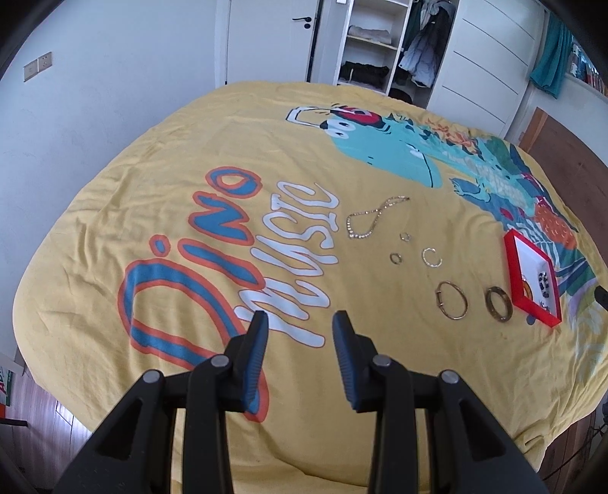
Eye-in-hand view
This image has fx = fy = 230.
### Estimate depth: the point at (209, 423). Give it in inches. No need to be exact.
2 in.

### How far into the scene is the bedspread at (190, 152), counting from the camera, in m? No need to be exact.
0.46 m.

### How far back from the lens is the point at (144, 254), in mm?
289 mm.

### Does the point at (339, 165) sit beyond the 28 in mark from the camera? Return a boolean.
False

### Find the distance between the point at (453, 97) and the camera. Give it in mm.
1064 mm.

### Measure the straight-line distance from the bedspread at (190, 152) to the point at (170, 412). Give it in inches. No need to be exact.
21 in.

